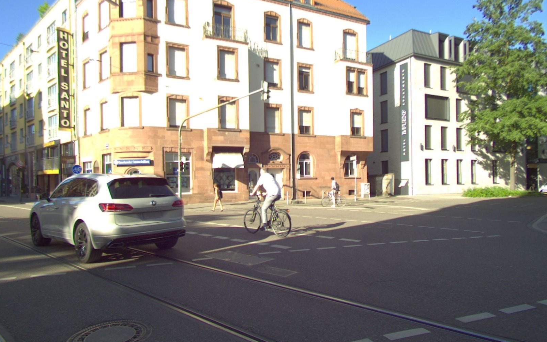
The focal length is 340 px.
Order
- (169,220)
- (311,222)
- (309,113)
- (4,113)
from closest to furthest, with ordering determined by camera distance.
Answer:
(169,220), (311,222), (309,113), (4,113)

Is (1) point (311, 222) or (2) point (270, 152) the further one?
(2) point (270, 152)

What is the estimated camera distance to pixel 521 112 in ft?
102

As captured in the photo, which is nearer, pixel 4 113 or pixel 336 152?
pixel 336 152

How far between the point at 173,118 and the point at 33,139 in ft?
67.3

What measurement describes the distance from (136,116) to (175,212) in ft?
63.2

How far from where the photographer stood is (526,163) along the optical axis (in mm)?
41881

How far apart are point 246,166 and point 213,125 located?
3999mm

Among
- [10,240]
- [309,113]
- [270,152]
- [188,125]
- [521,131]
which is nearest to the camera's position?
[10,240]

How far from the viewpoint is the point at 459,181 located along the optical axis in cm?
3709

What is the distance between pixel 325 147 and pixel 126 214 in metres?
24.9

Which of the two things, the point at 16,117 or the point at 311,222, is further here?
the point at 16,117

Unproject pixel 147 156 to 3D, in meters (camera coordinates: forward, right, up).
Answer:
(22.67, -8.52, 0.95)

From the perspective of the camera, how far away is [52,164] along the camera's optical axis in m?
31.8

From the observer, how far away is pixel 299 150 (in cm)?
2789

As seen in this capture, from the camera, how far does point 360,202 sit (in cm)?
2768

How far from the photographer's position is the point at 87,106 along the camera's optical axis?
25.9 m

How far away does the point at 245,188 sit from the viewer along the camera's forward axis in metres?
25.6

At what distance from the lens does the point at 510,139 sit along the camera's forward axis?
96.1 ft

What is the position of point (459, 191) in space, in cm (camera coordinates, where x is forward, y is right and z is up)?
(3627, 1957, -207)

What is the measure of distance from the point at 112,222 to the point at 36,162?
3582 cm

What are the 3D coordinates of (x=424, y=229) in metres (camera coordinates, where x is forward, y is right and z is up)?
(11.47, 5.05, -1.90)

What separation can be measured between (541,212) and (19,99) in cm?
4865
